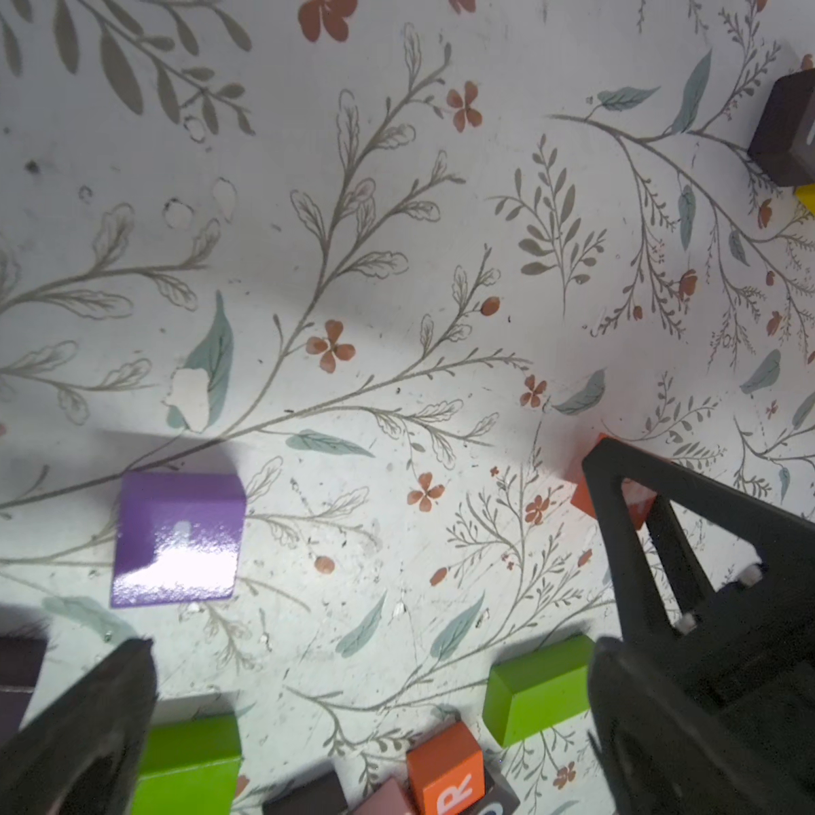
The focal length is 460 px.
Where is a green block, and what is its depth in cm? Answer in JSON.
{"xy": [538, 683], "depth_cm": 19.9}
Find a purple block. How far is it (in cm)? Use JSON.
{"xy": [180, 511], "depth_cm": 11.3}
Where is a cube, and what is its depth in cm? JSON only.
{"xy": [447, 782], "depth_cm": 18.8}
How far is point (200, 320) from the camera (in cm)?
11.8
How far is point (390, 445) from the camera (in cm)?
15.2
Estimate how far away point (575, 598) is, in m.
0.220
